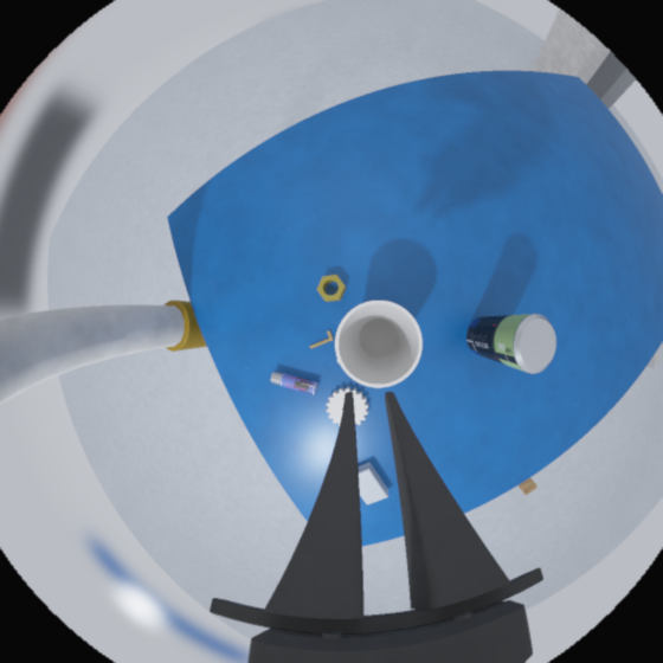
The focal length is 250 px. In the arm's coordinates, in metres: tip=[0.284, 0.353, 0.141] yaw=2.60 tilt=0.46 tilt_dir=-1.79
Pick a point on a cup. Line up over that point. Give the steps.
Cup: pixel (378, 343)
Going straight down, the gripper lands at: (374, 352)
Error right in the image ≈ 0.005 m
Error up in the image ≈ 0.011 m
Image right, in the arm's axes = (cos(yaw), sin(yaw)) = (cos(2.60), sin(2.60)) = (-0.857, 0.516)
Image up, in the arm's axes = (-sin(yaw), cos(yaw)) = (-0.516, -0.857)
Move = error right · image right + error up · image up = 0.005 · (-0.857, 0.516) + 0.011 · (-0.516, -0.857) = (-0.010, -0.007) m
Goal = tip + move = (0.284, 0.353) + (-0.010, -0.007) = (0.274, 0.346) m
Length of the move = √((-0.010)² + (-0.007)²) = 0.012 m
Lined up before the move (within 0.02 m)? 0.012 < 0.02, so yes
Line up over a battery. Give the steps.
Battery: pixel (294, 383)
Going straight down, the gripper lands at: (374, 352)
Error right in the image ≈ -0.106 m
Error up in the image ≈ -0.043 m
Image right, in the arm's axes = (cos(yaw), sin(yaw)) = (cos(2.60), sin(2.60)) = (-0.857, 0.516)
Image up, in the arm's axes = (-sin(yaw), cos(yaw)) = (-0.516, -0.857)
Move = error right · image right + error up · image up = -0.106 · (-0.857, 0.516) + (-0.043) · (-0.516, -0.857) = (0.113, -0.018) m
Goal = tip + move = (0.284, 0.353) + (0.113, -0.018) = (0.397, 0.335) m
Length of the move = √(0.113² + (-0.018)²) = 0.114 m
Lined up before the move (within 0.02 m)? 0.114 ≥ 0.02, so no
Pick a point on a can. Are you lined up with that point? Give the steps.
Can: pixel (514, 340)
Going straight down, the gripper lands at: (374, 352)
Error right in the image ≈ 0.126 m
Error up in the image ≈ 0.026 m
Image right, in the arm's axes = (cos(yaw), sin(yaw)) = (cos(2.60), sin(2.60)) = (-0.857, 0.516)
Image up, in the arm's axes = (-sin(yaw), cos(yaw)) = (-0.516, -0.857)
Move = error right · image right + error up · image up = 0.126 · (-0.857, 0.516) + 0.026 · (-0.516, -0.857) = (-0.121, 0.043) m
Goal = tip + move = (0.284, 0.353) + (-0.121, 0.043) = (0.163, 0.396) m
Length of the move = √((-0.121)² + 0.043²) = 0.128 m
Lined up (within 0.02 m)? 0.128 ≥ 0.02, so no
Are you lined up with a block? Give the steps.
Block: pixel (371, 484)
Going straight down, the gripper lands at: (374, 352)
Error right in the image ≈ 0.005 m
Error up in the image ≈ -0.195 m
Image right, in the arm's axes = (cos(yaw), sin(yaw)) = (cos(2.60), sin(2.60)) = (-0.857, 0.516)
Image up, in the arm's axes = (-sin(yaw), cos(yaw)) = (-0.516, -0.857)
Move = error right · image right + error up · image up = 0.005 · (-0.857, 0.516) + (-0.195) · (-0.516, -0.857) = (0.096, 0.170) m
Goal = tip + move = (0.284, 0.353) + (0.096, 0.170) = (0.380, 0.523) m
Length of the move = √(0.096² + 0.170²) = 0.195 m
Lined up (within 0.02 m)? 0.195 ≥ 0.02, so no
